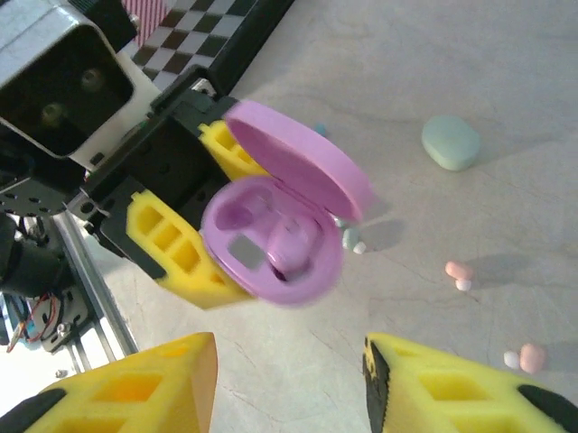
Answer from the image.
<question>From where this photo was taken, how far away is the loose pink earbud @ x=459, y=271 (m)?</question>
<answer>roughly 0.299 m</answer>
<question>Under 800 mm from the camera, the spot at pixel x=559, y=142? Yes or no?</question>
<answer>yes</answer>
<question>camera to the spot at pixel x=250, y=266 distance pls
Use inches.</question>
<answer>roughly 4.9 in</answer>
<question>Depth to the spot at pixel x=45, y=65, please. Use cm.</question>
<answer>roughly 10.6 cm</answer>
